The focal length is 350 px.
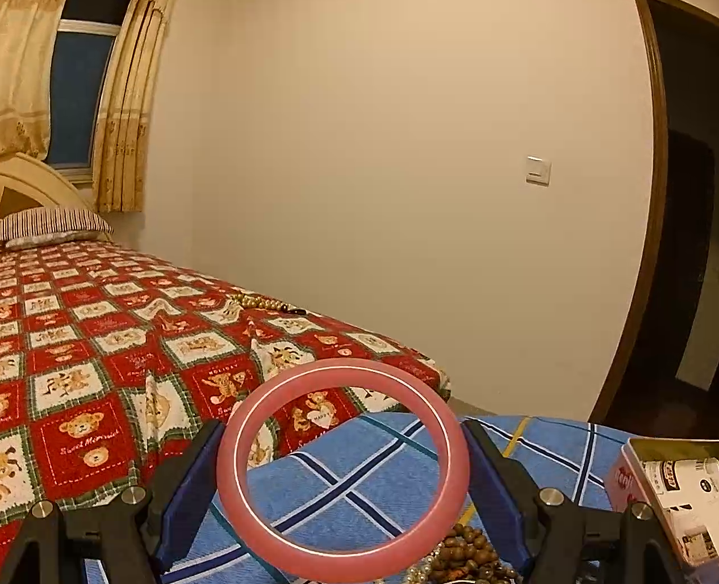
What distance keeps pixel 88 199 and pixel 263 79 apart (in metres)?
1.163

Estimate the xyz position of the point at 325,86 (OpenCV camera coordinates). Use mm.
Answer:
(-150, -999, 1477)

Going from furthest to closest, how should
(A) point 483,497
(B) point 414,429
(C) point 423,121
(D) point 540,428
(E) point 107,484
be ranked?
(C) point 423,121 → (D) point 540,428 → (B) point 414,429 → (E) point 107,484 → (A) point 483,497

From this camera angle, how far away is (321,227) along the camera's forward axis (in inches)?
63.05

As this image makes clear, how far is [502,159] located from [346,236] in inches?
29.27

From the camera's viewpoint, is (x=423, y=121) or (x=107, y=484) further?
(x=423, y=121)

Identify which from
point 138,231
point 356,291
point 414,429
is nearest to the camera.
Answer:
point 414,429

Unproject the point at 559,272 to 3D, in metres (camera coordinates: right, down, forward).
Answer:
(0.713, -0.088, 1.109)

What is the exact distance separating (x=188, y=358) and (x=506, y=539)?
355 millimetres

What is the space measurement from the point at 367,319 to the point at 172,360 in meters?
1.238

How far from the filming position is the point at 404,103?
1.310m

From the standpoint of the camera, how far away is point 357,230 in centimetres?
150.7

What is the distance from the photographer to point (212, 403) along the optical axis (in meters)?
0.283

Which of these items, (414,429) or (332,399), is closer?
(414,429)

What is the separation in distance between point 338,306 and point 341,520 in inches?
56.65

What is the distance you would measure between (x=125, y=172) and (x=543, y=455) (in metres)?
2.139

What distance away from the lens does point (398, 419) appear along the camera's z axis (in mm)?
284

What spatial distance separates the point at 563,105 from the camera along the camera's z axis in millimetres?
992

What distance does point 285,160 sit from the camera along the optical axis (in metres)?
1.653

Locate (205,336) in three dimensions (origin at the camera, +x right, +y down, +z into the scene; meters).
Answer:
(-0.197, 0.054, 0.417)

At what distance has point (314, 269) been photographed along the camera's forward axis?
1.653 m

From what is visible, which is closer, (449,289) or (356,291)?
(449,289)

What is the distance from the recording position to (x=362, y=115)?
141.2 cm
